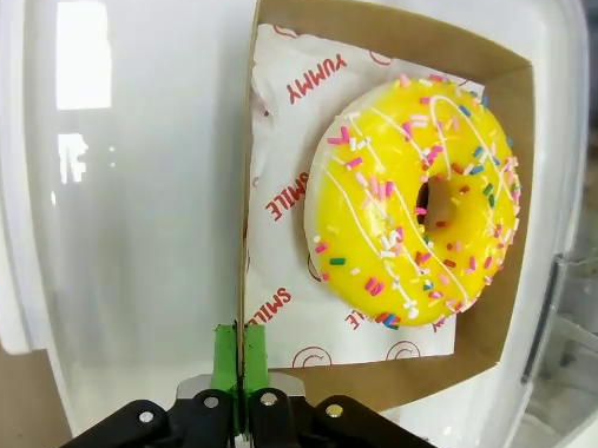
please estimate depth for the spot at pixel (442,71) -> 15.6 cm
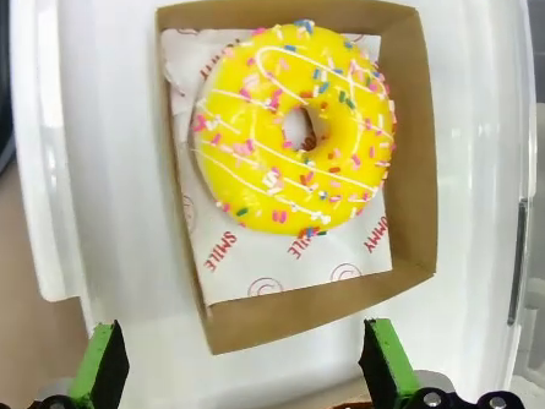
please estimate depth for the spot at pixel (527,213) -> 27.8 cm
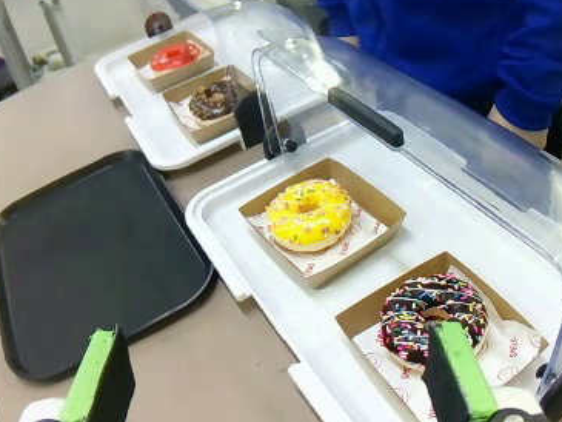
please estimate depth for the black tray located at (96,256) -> 66.6 cm
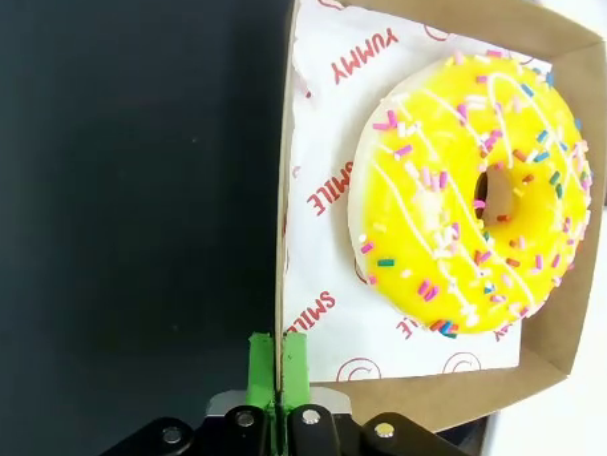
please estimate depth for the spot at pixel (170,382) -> 18.6 cm
